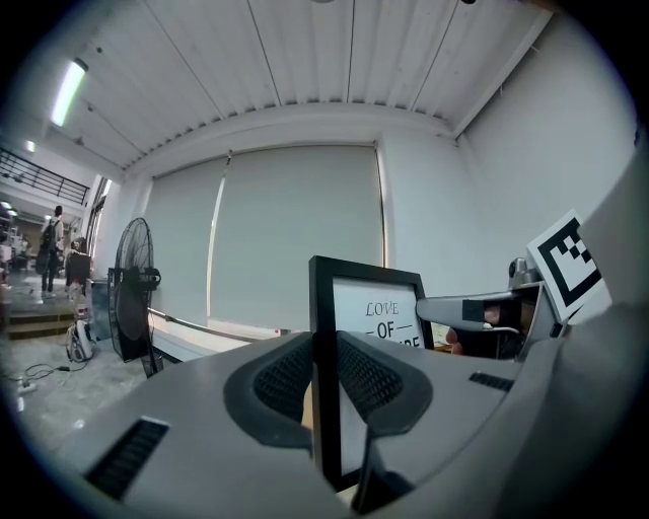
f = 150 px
Does the spot at pixel (414, 262) or the spot at pixel (329, 166) sit farther from the camera?
The spot at pixel (329, 166), by depth.
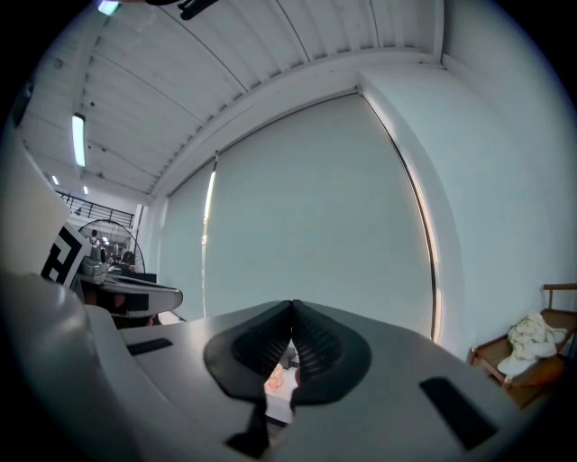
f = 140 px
Does the spot at pixel (192, 289) or the spot at pixel (360, 299) sit farther from the camera?
The spot at pixel (192, 289), by depth.
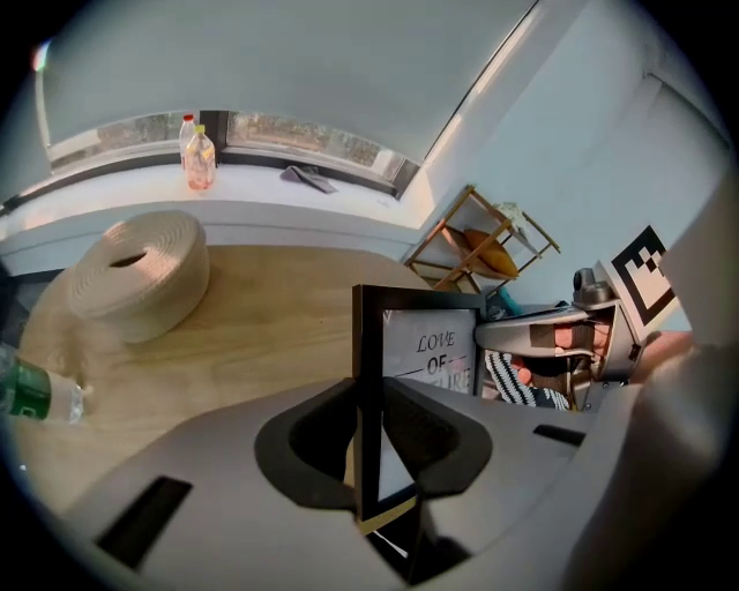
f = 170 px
Does the spot at pixel (258, 393) or the spot at pixel (325, 330) sit farther from the camera?
The spot at pixel (325, 330), by depth.
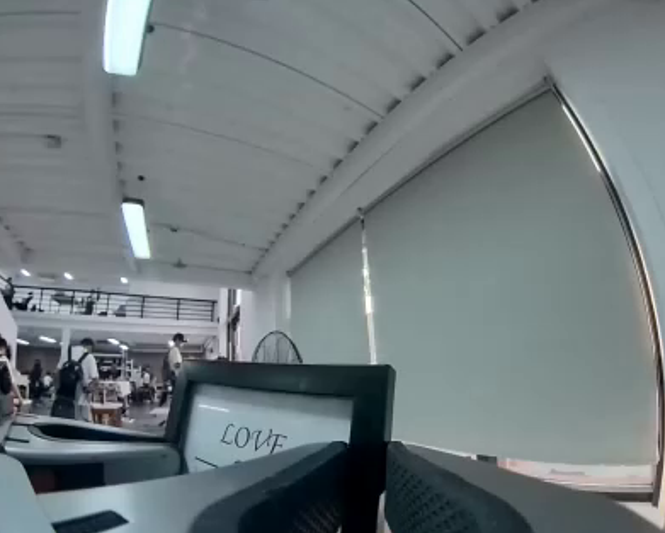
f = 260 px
Does the spot at pixel (470, 416) or the spot at pixel (427, 329) sit farther from the camera?
The spot at pixel (427, 329), by depth.
